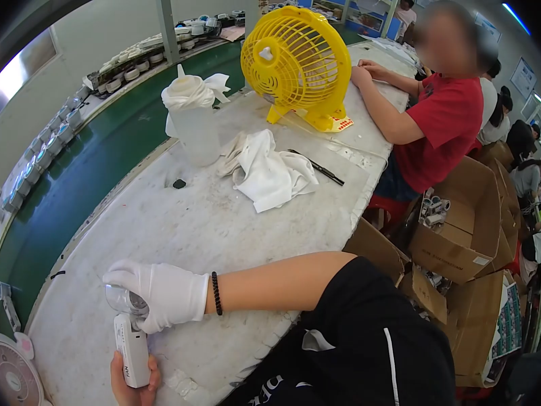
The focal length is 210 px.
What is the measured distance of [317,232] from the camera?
33.3cm

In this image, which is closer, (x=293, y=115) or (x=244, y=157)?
(x=244, y=157)

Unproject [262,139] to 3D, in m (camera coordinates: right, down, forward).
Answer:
(-0.014, -0.113, 0.357)

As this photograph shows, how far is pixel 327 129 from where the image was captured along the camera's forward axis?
1.471 feet

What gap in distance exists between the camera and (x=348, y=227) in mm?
337

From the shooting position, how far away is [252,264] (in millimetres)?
306

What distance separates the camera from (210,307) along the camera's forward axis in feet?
0.73

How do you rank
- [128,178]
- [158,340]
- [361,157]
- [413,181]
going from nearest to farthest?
1. [158,340]
2. [128,178]
3. [361,157]
4. [413,181]

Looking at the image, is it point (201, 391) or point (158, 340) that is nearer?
point (201, 391)

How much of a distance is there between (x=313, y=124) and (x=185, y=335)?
1.633ft

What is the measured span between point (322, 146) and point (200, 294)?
0.37 metres

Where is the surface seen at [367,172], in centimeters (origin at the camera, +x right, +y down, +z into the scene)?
(20.8, -6.8, 41.1)

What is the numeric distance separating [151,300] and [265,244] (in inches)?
7.52

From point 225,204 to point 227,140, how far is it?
0.15 meters

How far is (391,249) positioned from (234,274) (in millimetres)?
710

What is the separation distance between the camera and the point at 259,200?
34.5 centimetres

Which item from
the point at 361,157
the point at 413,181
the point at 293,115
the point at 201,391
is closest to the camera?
the point at 201,391

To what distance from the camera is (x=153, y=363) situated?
0.609 ft

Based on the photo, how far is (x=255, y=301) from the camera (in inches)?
9.11

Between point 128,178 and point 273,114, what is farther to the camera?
point 273,114

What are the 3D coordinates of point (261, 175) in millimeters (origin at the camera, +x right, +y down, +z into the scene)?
(-16, -47, 354)

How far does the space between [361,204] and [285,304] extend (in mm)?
239

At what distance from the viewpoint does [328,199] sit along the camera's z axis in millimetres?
359
